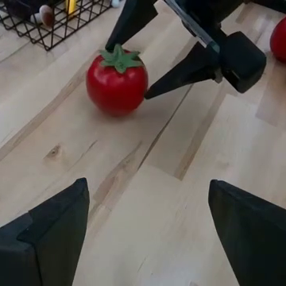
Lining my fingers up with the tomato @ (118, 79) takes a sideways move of 20 millimeters left.
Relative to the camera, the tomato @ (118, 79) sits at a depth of 256 millimeters.
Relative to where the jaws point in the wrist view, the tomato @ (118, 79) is 29 millimeters up.
